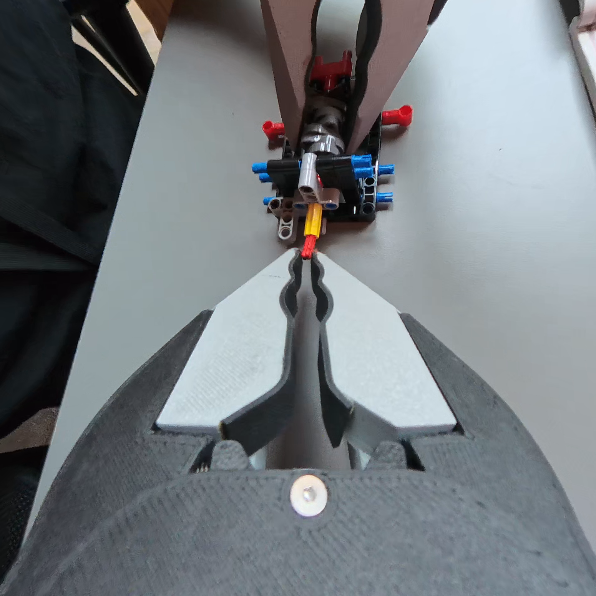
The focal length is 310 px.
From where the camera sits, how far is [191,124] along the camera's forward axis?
0.723 ft

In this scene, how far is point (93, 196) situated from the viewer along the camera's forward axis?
22.6 centimetres

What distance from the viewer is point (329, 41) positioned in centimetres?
19.9

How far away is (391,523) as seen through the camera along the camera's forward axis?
48 mm

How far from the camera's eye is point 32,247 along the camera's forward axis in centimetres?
19.0

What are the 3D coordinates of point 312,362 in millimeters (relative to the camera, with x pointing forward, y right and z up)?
(155, 8, -32)

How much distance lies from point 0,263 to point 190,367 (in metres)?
0.17

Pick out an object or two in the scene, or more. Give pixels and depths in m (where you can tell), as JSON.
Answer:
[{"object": "lego assembly", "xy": [337, 185], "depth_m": 0.144}, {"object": "grey table", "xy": [497, 273], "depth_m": 0.137}, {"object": "yellow bush", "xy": [313, 219], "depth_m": 0.146}, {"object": "red axle", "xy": [309, 246]}]

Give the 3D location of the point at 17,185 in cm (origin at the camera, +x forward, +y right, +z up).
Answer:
(18.3, -16.2, 6.6)

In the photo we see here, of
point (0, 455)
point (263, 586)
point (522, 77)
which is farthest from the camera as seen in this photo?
point (0, 455)

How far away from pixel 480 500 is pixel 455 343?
0.317 ft

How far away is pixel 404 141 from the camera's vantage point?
16.6 cm

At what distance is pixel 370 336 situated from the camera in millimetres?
87

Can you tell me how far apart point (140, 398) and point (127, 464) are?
15 mm

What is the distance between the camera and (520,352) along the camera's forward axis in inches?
5.04

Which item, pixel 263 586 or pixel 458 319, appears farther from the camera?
pixel 458 319

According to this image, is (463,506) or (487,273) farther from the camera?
(487,273)

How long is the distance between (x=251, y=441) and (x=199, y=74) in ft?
0.87
